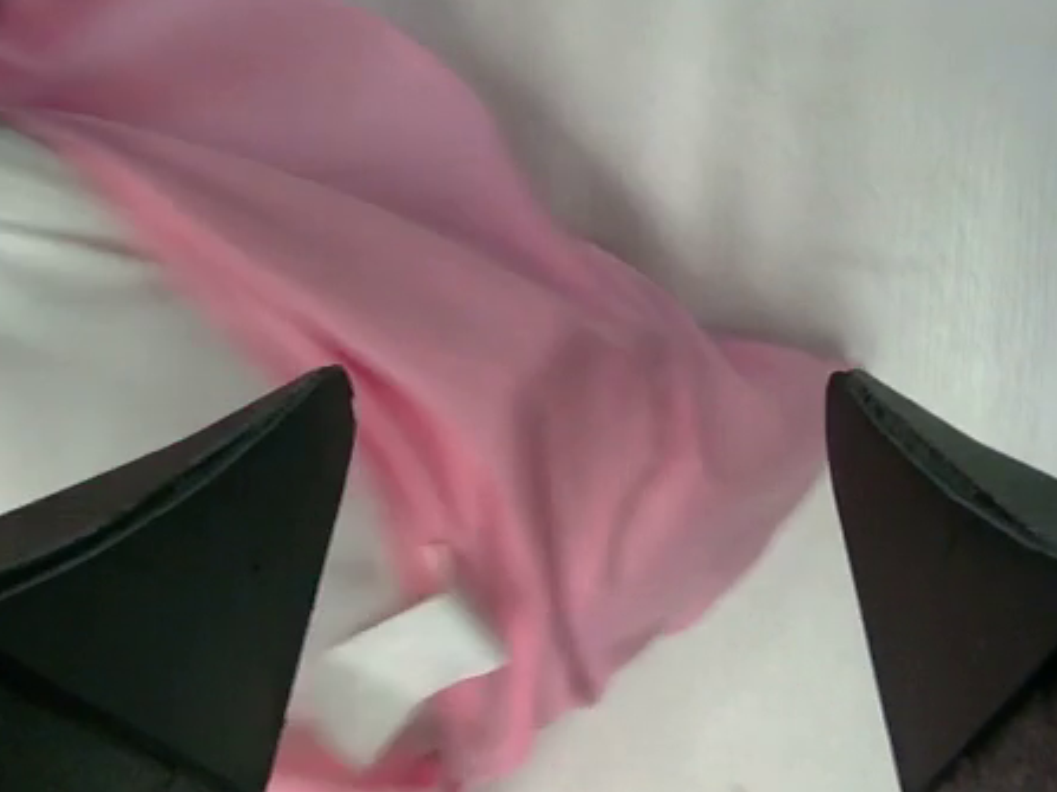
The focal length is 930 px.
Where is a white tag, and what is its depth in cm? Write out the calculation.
Position in the image: (372, 684)
Endpoints: (318, 732), (474, 614)
Span in pixels = √((474 − 318)² + (732 − 614)²) = 196 px
Actual span ≈ 4.7 cm
Distance = focal length × actual span ÷ span in pixels = 930 × 4.7 ÷ 196 = 22.3 cm
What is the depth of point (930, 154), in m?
0.376
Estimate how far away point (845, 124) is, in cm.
38.0
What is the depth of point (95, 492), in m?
0.092
